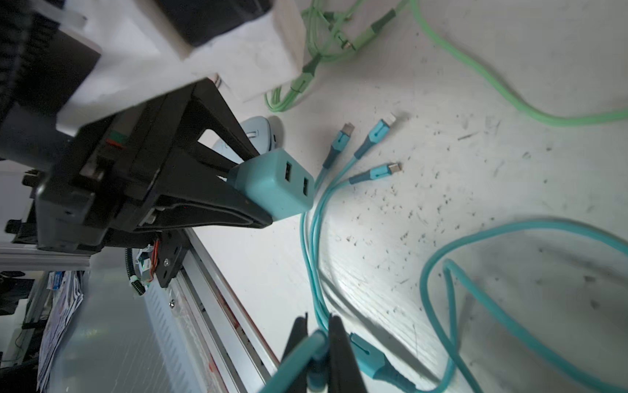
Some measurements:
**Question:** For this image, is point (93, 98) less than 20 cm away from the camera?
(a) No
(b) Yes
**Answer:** (b) Yes

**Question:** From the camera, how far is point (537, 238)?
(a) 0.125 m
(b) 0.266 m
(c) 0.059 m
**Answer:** (a) 0.125 m

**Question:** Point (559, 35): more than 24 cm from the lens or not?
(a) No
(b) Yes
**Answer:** (a) No

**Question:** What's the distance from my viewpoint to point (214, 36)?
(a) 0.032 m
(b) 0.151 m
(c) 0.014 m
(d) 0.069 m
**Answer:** (d) 0.069 m

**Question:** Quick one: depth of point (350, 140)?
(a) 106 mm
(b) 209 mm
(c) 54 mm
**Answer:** (b) 209 mm

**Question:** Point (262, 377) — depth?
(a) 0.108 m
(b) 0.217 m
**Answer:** (b) 0.217 m

